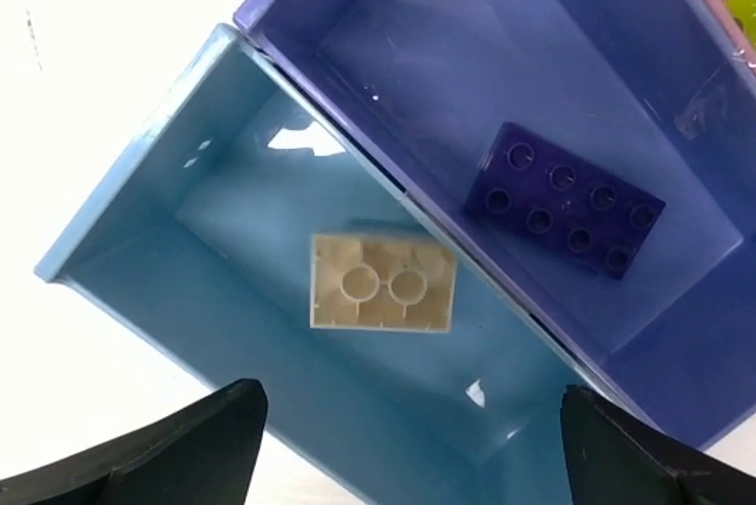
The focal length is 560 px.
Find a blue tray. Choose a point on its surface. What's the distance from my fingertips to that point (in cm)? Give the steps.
Where the fingertips would meet: pixel (405, 395), depth ~ 14.9 cm
Blue tray: pixel (753, 276), depth ~ 19.3 cm
Forward = object depth - fingertip depth = 19.3 - 14.9 = 4.4 cm
Right of the fingertips ~ 11.8 cm
Down from the fingertips ~ -3.6 cm
Distance = sqrt(forward**2 + right**2 + down**2) = sqrt(4.4**2 + 11.8**2 + (-3.6)**2) = 13.1 cm
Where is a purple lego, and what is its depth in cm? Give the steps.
Pixel: (538, 190)
Edge pixels: (483, 164), (642, 243)
Size in the image = sqrt((642 - 483)**2 + (243 - 164)**2) = 178 px
Actual size ~ 6.4 cm
Distance = focal length * actual size / size in the image = 560 * 6.4 / 178 = 20.1 cm
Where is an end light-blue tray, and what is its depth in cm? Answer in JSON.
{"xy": [189, 242], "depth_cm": 19.5}
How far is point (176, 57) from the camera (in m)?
0.181
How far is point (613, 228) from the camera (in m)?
0.198
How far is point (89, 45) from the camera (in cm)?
17.8
